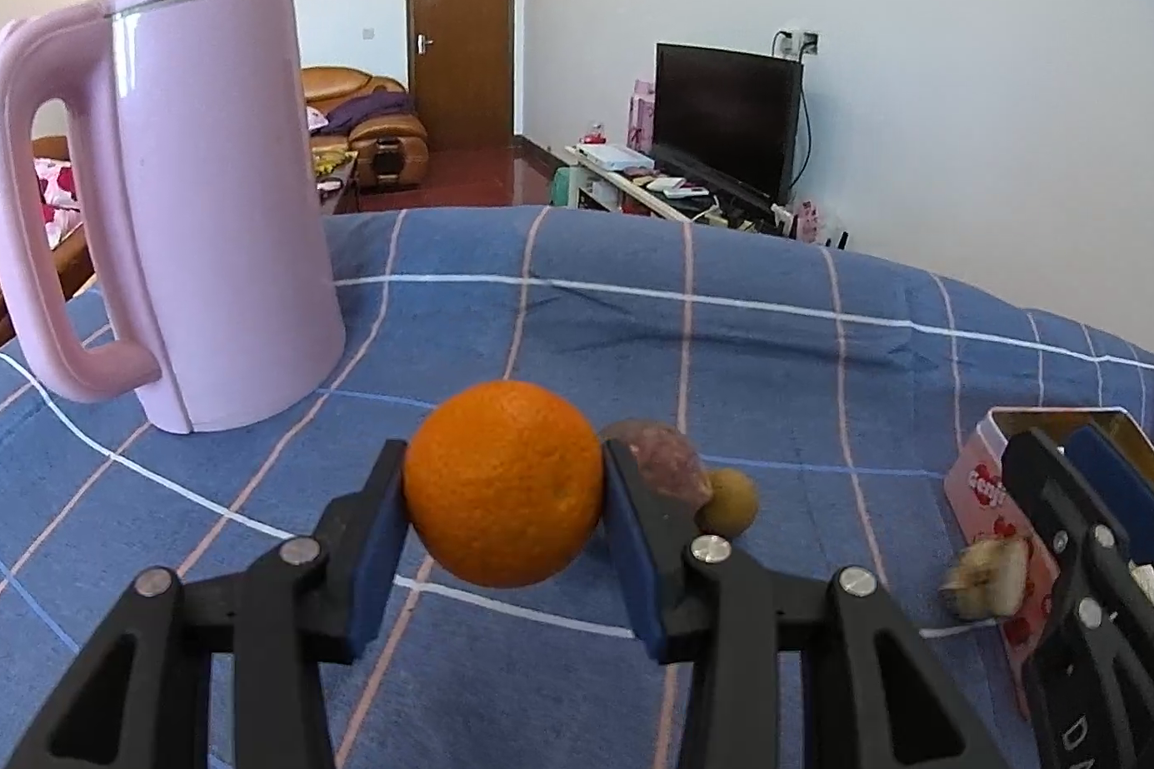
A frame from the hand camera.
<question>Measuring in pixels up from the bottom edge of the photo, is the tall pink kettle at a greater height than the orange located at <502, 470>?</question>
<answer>yes</answer>
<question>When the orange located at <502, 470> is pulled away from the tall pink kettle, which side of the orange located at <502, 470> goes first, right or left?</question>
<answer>right</answer>
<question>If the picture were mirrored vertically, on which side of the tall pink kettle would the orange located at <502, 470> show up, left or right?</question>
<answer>right</answer>
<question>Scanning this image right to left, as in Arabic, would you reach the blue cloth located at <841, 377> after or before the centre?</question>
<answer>before</answer>
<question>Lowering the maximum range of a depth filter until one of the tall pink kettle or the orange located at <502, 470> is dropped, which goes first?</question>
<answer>the tall pink kettle</answer>
